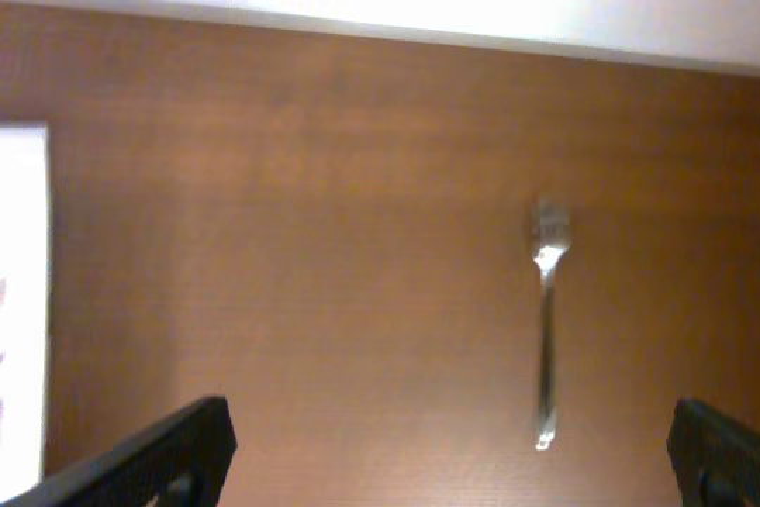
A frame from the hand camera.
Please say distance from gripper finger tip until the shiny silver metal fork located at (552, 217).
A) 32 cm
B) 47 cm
A) 32 cm
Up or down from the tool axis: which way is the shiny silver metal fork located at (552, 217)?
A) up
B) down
B) down
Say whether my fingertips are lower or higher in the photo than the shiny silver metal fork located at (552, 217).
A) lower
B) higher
A) lower
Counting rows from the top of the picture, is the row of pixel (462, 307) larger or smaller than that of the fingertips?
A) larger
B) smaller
B) smaller
